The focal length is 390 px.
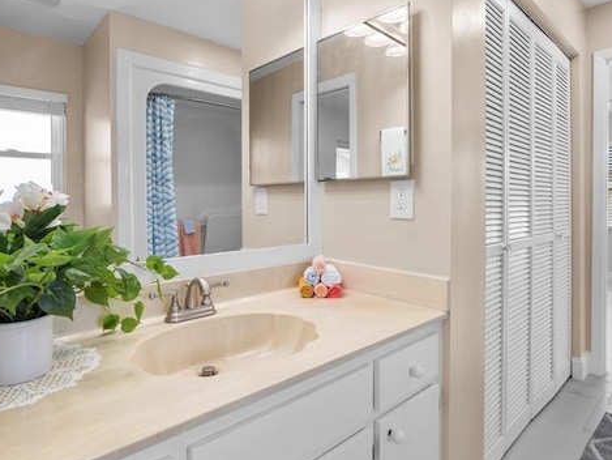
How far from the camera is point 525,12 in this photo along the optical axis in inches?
79.0

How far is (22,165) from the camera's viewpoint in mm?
990

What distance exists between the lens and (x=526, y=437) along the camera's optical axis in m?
2.04

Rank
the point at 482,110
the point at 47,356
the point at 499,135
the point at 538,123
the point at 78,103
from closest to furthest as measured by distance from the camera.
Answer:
the point at 47,356 < the point at 78,103 < the point at 482,110 < the point at 499,135 < the point at 538,123

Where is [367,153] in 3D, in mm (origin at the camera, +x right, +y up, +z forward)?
(234, 295, 1495)

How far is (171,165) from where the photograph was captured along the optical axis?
129cm

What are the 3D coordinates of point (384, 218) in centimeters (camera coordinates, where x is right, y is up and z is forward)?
(30, 4, 148)

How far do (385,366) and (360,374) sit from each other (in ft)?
0.36

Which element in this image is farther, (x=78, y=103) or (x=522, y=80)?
(x=522, y=80)

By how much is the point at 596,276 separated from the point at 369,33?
7.84 ft

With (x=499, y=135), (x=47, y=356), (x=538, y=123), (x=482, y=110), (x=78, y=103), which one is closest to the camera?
(x=47, y=356)

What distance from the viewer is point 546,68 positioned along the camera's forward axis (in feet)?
7.38

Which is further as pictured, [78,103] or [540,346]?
[540,346]

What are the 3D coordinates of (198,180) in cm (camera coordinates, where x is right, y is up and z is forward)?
(-39, 18, 139)

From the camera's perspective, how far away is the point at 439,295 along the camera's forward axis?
1.32 meters

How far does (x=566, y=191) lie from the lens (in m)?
2.59

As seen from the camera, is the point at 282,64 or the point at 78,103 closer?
the point at 78,103

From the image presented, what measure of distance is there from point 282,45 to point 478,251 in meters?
1.16

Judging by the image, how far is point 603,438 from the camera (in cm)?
204

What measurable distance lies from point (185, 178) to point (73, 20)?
55cm

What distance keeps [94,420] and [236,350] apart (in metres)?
0.64

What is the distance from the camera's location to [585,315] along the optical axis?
2.78 metres

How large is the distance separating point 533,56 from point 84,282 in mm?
2320
